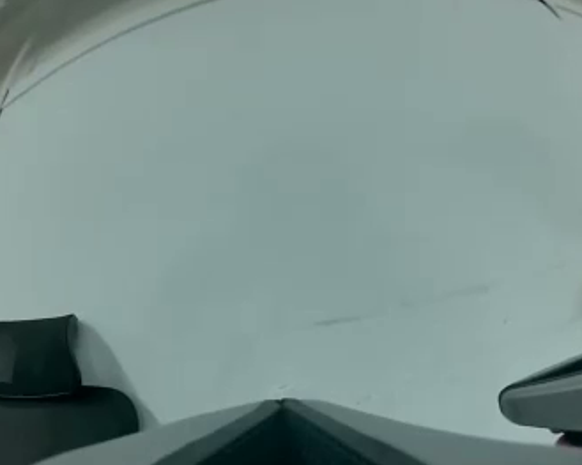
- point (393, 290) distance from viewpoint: 41.3 centimeters.
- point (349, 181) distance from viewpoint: 48.7 centimeters.
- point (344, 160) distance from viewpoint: 50.3 centimeters.
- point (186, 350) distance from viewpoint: 40.3 centimeters.
